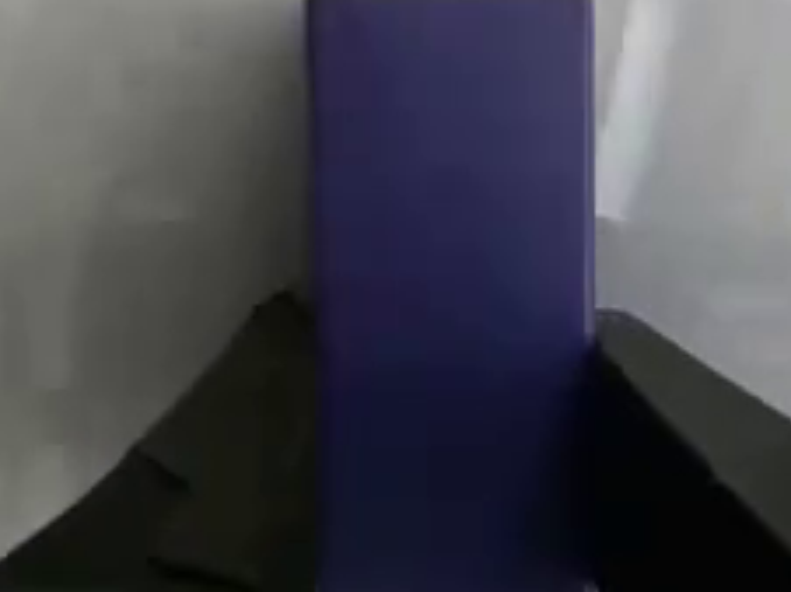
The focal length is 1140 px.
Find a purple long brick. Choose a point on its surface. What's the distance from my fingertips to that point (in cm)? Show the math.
Where the fingertips would meet: at (426, 370), depth ~ 10.9 cm
Purple long brick: at (449, 68), depth ~ 8.8 cm
Ahead = object depth - fingertip depth = 8.8 - 10.9 = -2.1 cm
Right of the fingertips ~ 0.0 cm
Down from the fingertips ~ -2.7 cm
Distance = sqrt(ahead**2 + right**2 + down**2) = sqrt((-2.1)**2 + 0.0**2 + (-2.7)**2) = 3.4 cm
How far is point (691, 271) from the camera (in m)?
0.103
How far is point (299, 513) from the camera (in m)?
0.081
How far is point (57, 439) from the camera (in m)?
0.103
